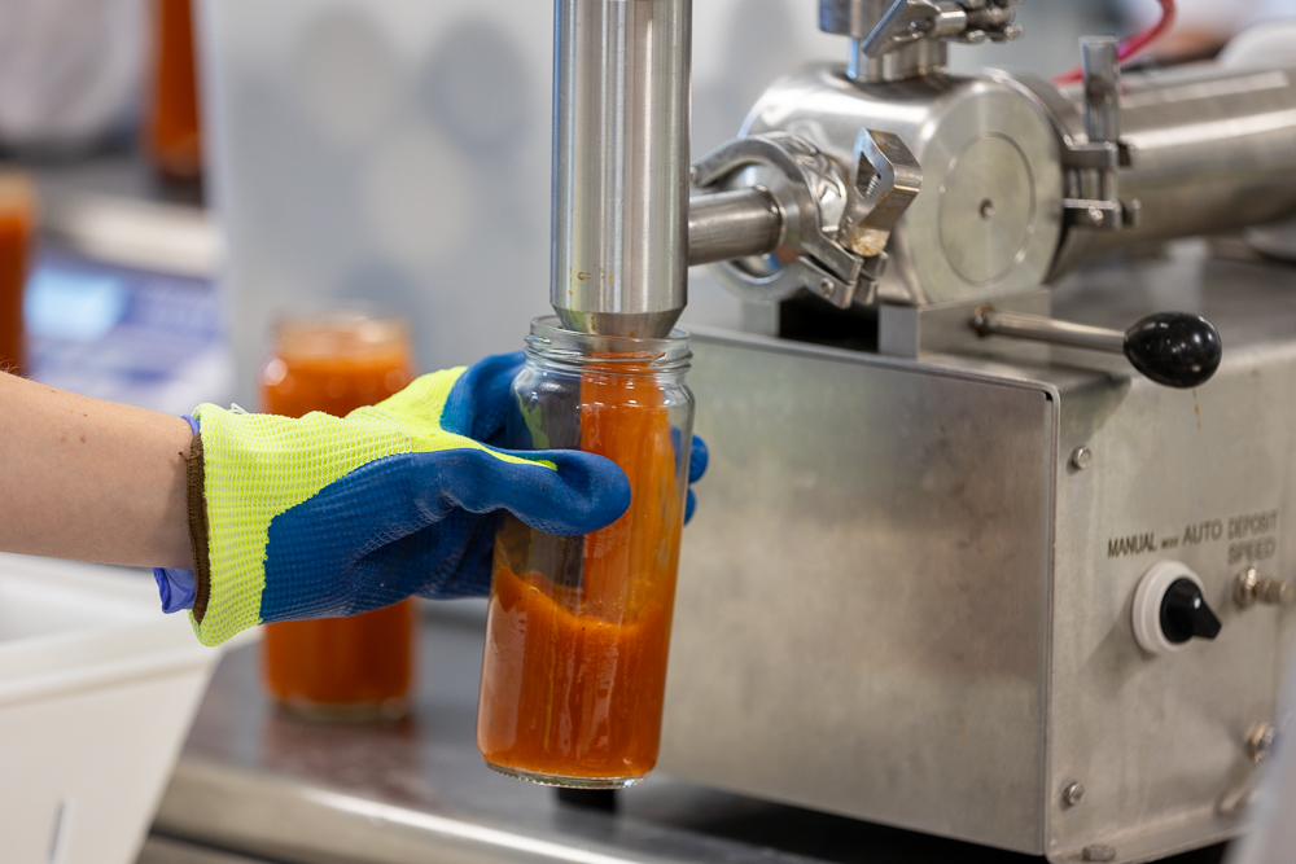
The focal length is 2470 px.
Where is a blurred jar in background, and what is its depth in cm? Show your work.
Location: (372, 637)
Edges: (337, 311), (345, 719)
Size in the image = √((345 - 337)² + (719 - 311)²) = 408 px
Real size ≈ 19.8 cm
Depth = focal length × real size / size in the image = 2470 × 19.8 / 408 = 119.9 cm
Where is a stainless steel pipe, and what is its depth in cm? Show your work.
Location: (732, 226)
Edges: (688, 235), (782, 214)
Size in the image = √((782 - 688)² + (235 - 214)²) = 96 px
Real size ≈ 3.5 cm
Depth = focal length × real size / size in the image = 2470 × 3.5 / 96 = 90.1 cm
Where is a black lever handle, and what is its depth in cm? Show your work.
Location: (1142, 342)
Edges: (971, 321), (1222, 355)
Size in the image = √((1222 - 971)² + (355 - 321)²) = 253 px
Real size ≈ 9.1 cm
Depth = focal length × real size / size in the image = 2470 × 9.1 / 253 = 88.8 cm
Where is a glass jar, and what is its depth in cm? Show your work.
Location: (590, 579)
Edges: (563, 785), (617, 338)
Size in the image = √((617 - 563)² + (785 - 338)²) = 450 px
Real size ≈ 15.5 cm
Depth = focal length × real size / size in the image = 2470 × 15.5 / 450 = 85.1 cm
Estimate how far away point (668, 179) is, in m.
0.845
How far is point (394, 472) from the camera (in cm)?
85.2
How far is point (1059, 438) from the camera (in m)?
0.892
